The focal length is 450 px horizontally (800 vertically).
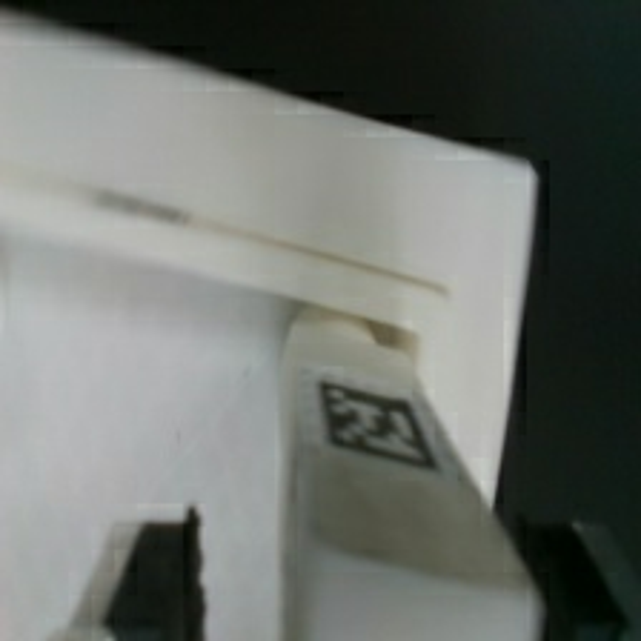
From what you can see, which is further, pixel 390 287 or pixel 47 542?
pixel 47 542

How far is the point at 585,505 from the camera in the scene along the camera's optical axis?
0.166 meters

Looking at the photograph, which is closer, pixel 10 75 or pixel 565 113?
pixel 10 75

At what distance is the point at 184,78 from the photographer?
10.7 cm

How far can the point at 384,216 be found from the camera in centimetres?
11.6

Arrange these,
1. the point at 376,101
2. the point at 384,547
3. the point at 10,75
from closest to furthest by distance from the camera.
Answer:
the point at 384,547 < the point at 10,75 < the point at 376,101

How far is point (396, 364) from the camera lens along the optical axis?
11.7cm

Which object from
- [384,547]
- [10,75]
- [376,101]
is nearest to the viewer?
[384,547]

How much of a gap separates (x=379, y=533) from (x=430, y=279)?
5.9 cm

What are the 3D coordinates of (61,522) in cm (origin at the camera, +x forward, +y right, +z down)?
(14.6, -8.5, 3.7)

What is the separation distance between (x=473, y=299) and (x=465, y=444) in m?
0.023

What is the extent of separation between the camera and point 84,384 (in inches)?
5.54

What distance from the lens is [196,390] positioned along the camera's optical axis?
0.475 feet

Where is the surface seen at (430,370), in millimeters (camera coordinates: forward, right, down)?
(123, 29, 8)

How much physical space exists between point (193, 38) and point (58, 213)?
4.8 cm

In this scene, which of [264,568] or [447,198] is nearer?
[447,198]

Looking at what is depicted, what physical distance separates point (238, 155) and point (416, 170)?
4.5cm

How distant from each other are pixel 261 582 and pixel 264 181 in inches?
3.26

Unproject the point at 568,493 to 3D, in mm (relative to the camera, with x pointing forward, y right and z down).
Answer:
(164, 88, 36)

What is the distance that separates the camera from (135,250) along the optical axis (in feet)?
0.366

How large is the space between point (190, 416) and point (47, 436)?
0.044 m

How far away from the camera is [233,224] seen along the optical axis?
0.113 m

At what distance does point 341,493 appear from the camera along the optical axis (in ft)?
0.244
